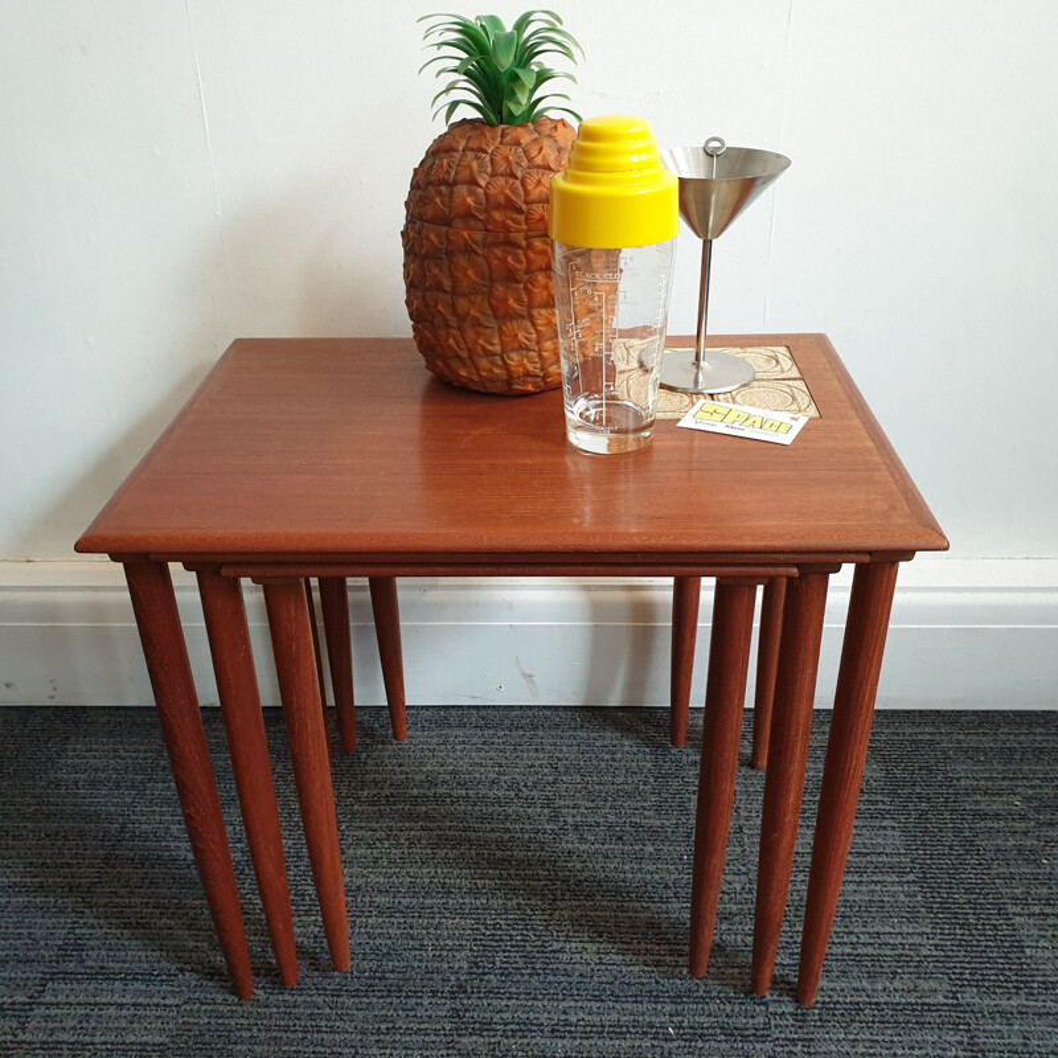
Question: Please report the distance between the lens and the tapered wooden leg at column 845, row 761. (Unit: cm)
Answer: approximately 116.7 centimeters

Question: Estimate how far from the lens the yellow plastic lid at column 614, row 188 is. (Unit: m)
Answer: approximately 1.085 meters

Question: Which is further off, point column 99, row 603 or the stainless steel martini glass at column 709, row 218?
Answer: point column 99, row 603

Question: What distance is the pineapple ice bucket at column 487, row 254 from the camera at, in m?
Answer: approximately 1.174 meters

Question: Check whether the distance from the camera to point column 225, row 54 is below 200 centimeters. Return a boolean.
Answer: true

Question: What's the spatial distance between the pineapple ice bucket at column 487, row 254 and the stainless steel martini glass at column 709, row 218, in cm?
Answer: approximately 16.4 centimeters

